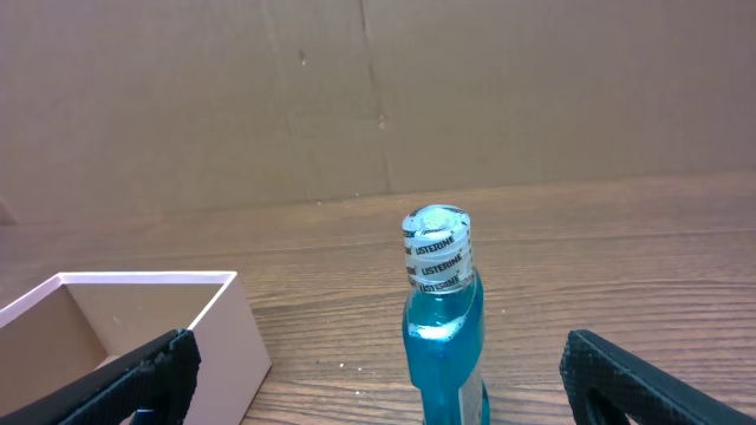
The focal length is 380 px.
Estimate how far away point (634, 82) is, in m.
0.50
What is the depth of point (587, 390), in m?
0.08
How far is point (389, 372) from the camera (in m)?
0.32
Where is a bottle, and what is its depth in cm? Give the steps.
Pixel: (442, 322)
Edges: (403, 317), (482, 313)
Size in pixels = √((482 - 403)² + (317 - 313)²) = 79 px
Real size ≈ 3.5 cm
Distance from the camera = focal length × real size / size in pixels = 380 × 3.5 / 79 = 16.8 cm
